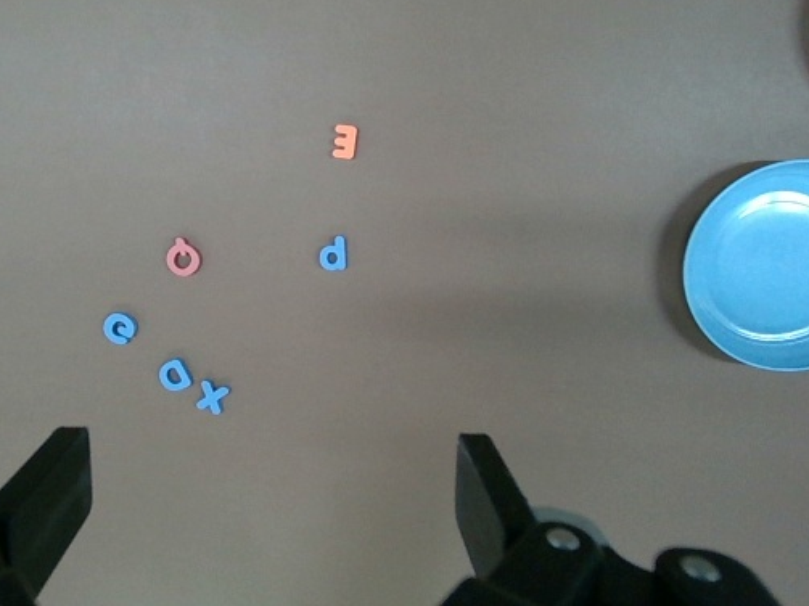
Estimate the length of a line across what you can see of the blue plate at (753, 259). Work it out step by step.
Real size ~ 18.3 cm
Opposite edges: (753, 172), (753, 365)
Size in pixels = 365 - 172 = 193 px
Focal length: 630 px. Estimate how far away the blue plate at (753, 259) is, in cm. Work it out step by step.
Depth = focal length * real size / size in pixels = 630 * 18.3 / 193 = 59.7 cm
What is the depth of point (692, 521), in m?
0.63
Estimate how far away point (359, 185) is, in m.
0.61
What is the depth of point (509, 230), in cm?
60.6
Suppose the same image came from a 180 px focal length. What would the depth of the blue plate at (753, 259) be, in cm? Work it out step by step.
Depth = focal length * real size / size in pixels = 180 * 18.3 / 193 = 17.1 cm
